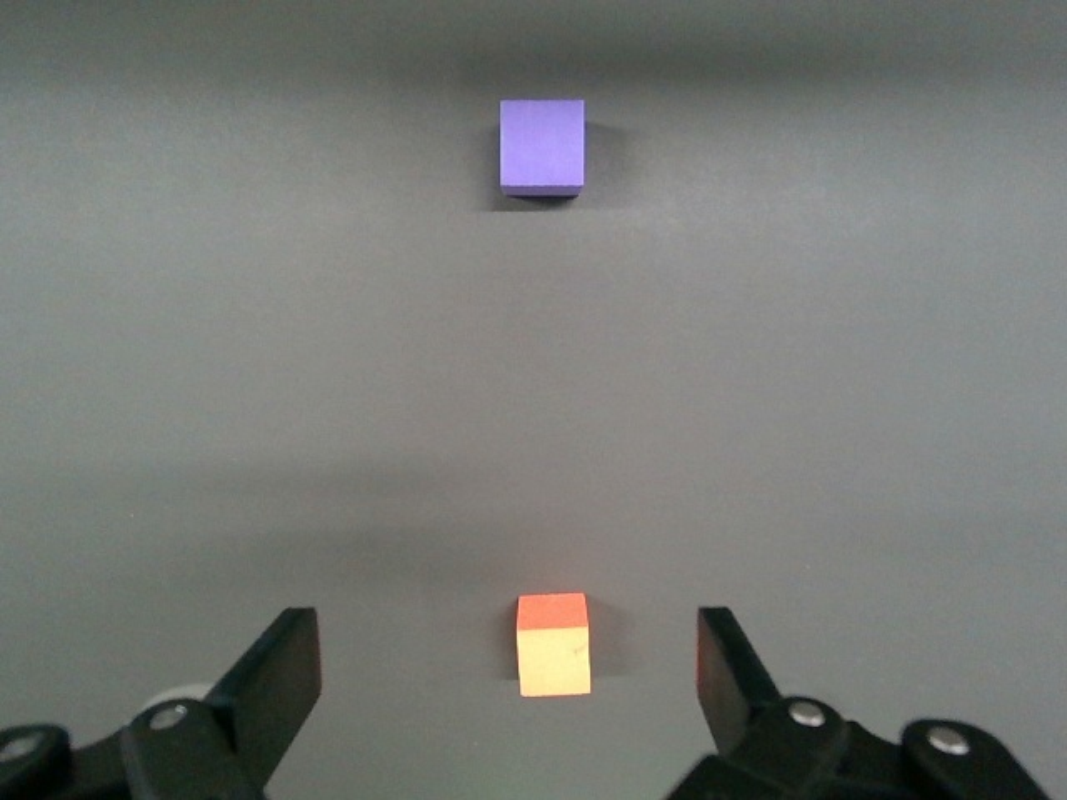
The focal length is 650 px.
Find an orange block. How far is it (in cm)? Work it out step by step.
Location: (554, 645)
Endpoints: (551, 593), (555, 695)
Size in the image = √((555 - 551)² + (695 - 593)²) = 102 px
Real size ≈ 8.5 cm
Distance = focal length · real size / size in the image = 650 · 8.5 / 102 = 54.2 cm
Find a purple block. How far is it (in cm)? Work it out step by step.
Location: (544, 144)
Endpoints: (499, 148), (586, 148)
Size in the image = 586 - 499 = 87 px
Real size ≈ 6.4 cm
Distance = focal length · real size / size in the image = 650 · 6.4 / 87 = 47.8 cm
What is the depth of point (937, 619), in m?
0.600
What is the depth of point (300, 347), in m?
0.556
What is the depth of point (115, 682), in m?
0.618
